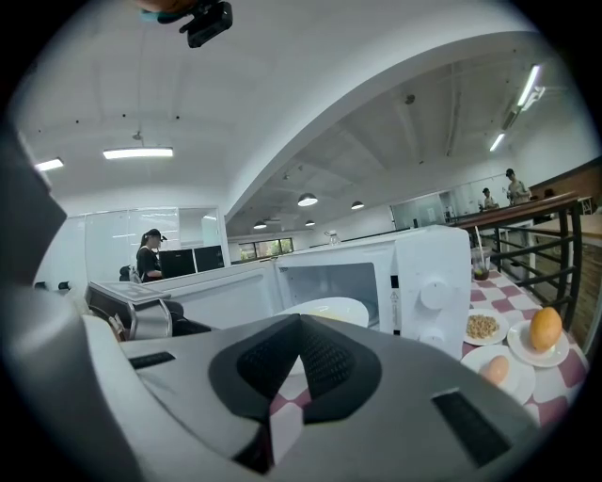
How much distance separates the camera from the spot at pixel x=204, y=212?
Looks like 296.6 centimeters.
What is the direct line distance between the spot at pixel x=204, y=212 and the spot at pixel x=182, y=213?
I get 50.0 centimeters.
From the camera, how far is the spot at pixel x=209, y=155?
Roughly 258.6 centimeters from the viewpoint.
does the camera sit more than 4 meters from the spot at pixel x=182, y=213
No
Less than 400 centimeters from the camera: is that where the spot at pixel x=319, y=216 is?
No
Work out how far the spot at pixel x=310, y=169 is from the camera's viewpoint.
Around 326.8 centimeters.
